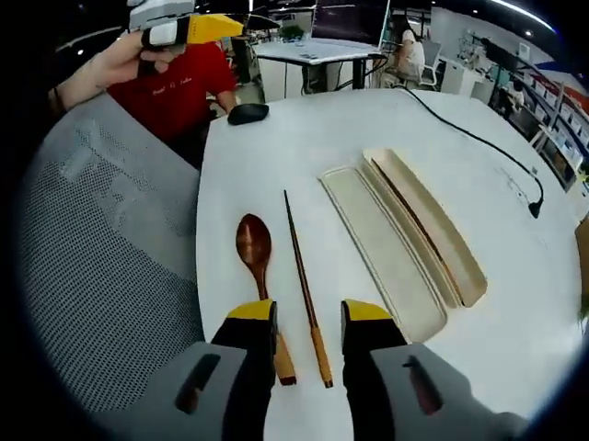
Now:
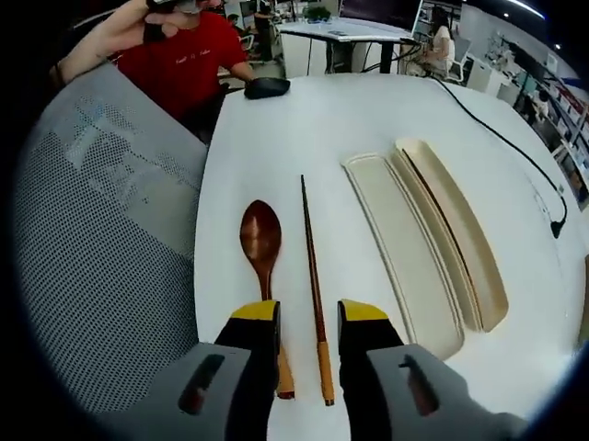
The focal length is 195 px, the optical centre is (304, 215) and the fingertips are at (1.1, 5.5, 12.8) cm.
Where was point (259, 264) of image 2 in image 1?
[255, 266]
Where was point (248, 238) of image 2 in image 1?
[243, 245]
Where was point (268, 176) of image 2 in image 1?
[255, 194]
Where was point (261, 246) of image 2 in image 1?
[255, 251]
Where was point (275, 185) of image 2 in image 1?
[262, 200]
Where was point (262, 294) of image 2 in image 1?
[259, 293]
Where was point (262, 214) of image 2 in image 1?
[254, 225]
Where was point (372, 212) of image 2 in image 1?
[347, 217]
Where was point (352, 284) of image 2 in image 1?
[337, 280]
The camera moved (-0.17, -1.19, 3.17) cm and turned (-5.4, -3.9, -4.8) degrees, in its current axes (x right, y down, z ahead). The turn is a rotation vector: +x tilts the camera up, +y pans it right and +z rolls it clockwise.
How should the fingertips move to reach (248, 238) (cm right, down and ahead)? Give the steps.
Match in image 1: (243, 245)
Lens distortion: too large to triangulate
Depth ≈ 17.4 cm
Right of the camera = (x − centre x) × depth ÷ focal length = (248 − 304) × 17.4 ÷ 195 = -5.0 cm
Down from the camera = (y − centre y) × depth ÷ focal length = (238 − 215) × 17.4 ÷ 195 = 2.1 cm
From the fingertips = (right, down, depth) − fingertips = (-5.0, 2.1, 17.4) − (1.1, 5.5, 12.8) = (-6.1, -3.4, 4.6) cm
Would the fingertips close on that exact spot? no
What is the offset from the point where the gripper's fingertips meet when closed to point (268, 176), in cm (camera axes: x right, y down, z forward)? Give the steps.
Match in image 1: (255, 194)
Lens distortion: small
Without the rotation = (255, 194) rotated by (5.4, 3.9, 4.8) degrees = (271, 172)
Shift in y = 172 − 176 = -4 px, too small to triangulate
Depth ≈ 22.7 cm
Right of the camera ≈ -4.3 cm
Down from the camera ≈ -4.7 cm
From the fingertips = (right, down, depth) − fingertips = (-4.3, -4.7, 22.7) − (1.1, 5.5, 12.8) = (-5.4, -10.2, 9.9) cm
Would the fingertips close on that exact spot? no
